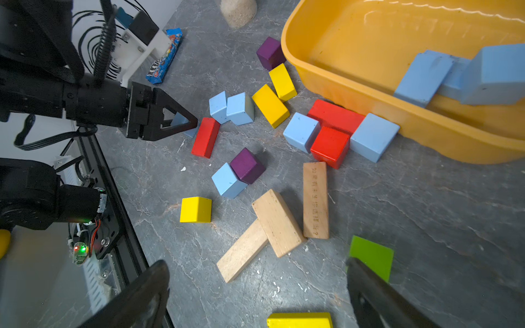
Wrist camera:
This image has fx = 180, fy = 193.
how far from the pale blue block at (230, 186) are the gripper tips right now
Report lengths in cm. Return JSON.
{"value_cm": 13.7}
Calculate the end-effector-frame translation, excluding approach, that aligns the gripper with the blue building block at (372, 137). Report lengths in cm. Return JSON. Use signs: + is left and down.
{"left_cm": -10.8, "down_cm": -3.1}
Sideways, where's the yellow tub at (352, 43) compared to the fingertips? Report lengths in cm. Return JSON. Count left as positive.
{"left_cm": -12.1}
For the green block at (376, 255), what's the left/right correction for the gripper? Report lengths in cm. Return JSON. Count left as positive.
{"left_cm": -9.6}
